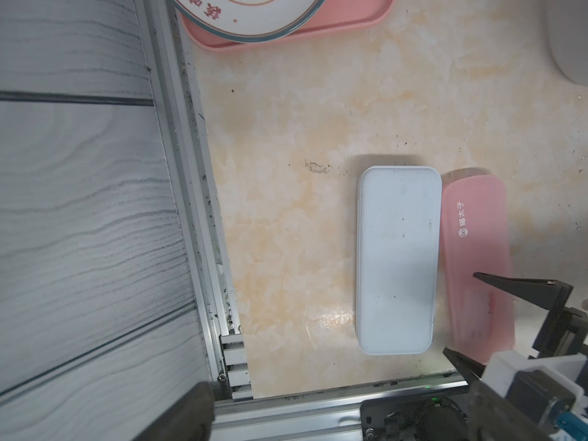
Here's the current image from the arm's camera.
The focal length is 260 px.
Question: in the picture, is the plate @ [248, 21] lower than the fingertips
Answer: no

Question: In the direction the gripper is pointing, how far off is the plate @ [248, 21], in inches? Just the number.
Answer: 10.4

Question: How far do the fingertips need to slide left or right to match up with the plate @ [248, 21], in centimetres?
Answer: left: 8.4

